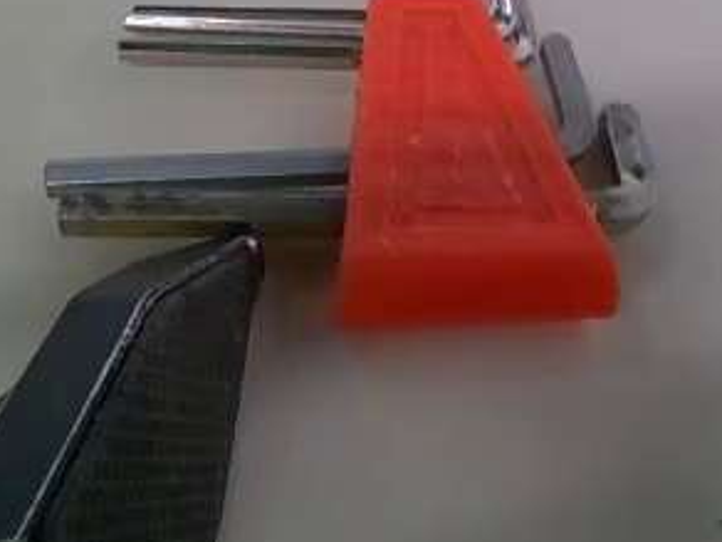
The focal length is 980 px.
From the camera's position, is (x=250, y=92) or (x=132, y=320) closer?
(x=132, y=320)

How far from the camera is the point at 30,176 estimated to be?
107 mm

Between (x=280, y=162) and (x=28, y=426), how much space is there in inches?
2.00

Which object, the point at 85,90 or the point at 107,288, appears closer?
the point at 107,288

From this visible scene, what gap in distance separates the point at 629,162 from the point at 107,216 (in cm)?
6.0

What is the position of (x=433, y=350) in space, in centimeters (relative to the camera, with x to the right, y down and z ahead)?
(0.8, 0.8, 10.1)

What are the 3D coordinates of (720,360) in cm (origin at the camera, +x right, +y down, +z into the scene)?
(3.9, 1.0, 10.2)

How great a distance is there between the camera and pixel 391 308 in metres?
0.097

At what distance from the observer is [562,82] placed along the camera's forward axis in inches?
4.77

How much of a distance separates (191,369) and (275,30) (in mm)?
53

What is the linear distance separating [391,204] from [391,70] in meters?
0.021

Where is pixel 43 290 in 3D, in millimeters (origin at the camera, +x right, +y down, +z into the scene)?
(-31, 2, 101)

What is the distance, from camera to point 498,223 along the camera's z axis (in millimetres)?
97

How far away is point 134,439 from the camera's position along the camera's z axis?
72mm

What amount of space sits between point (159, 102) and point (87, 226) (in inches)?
0.70

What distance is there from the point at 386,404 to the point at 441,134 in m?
0.029

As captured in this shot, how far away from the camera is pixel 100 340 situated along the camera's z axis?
0.074 metres

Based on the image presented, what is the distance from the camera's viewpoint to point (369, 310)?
9.7cm

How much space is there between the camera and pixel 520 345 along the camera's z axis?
102 mm

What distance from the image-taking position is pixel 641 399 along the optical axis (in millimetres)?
100

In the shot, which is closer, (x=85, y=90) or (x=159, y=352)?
(x=159, y=352)
